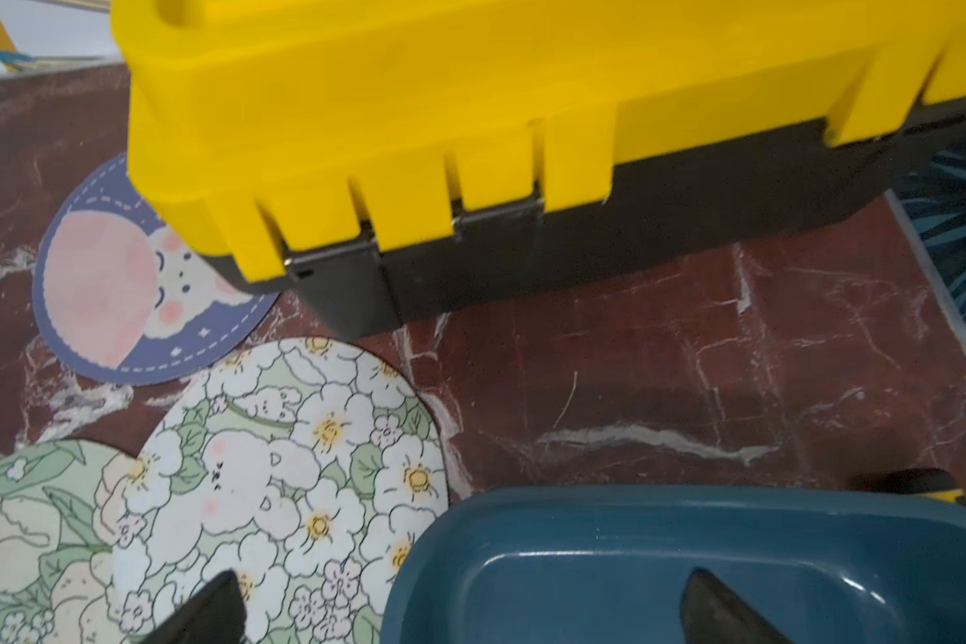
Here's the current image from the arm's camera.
Along the tool axis, the white-flower coaster at x=284, y=472 sits beyond the tool tip by 127 millimetres.
Measured sideways from the fingers, the position of the white-flower coaster at x=284, y=472 is 99 millimetres to the left.
